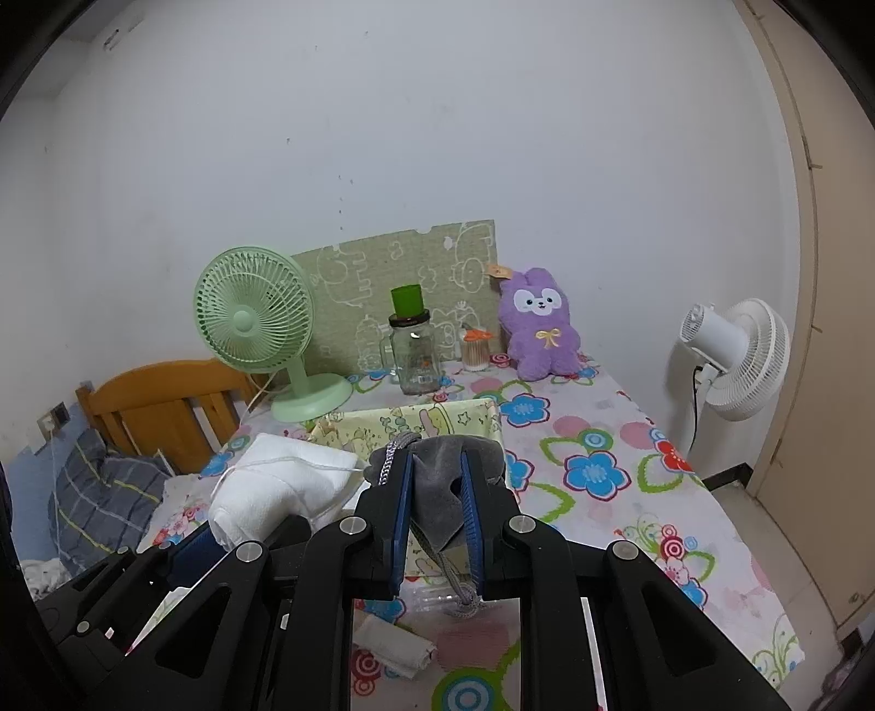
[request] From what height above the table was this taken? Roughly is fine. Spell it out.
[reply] Twenty-seven centimetres.
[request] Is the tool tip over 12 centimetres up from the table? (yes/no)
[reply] Yes.
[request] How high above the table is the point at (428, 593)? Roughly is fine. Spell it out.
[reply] Zero centimetres.
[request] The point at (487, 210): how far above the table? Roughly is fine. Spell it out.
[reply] Thirty centimetres.
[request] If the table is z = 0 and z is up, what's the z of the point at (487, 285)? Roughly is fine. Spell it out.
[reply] Fifteen centimetres.
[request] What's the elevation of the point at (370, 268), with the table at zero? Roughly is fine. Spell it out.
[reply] Twenty-two centimetres.
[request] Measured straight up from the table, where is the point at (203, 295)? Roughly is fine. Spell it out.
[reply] Twenty-six centimetres.
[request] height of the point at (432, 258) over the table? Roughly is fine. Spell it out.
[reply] Twenty-two centimetres.
